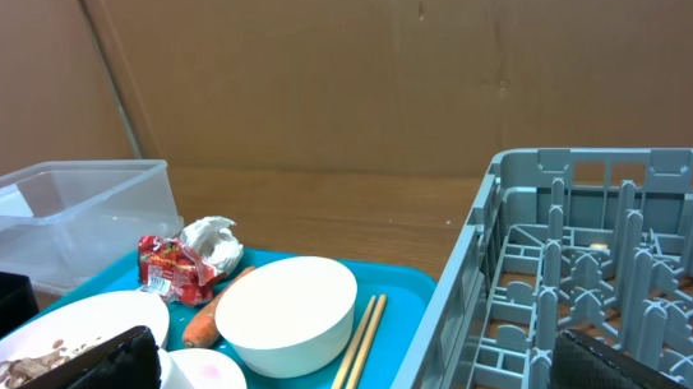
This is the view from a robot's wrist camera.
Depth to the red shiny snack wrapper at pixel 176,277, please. 17.9 inches
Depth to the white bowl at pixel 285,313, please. 13.6 inches
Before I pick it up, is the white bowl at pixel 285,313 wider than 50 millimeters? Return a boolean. true
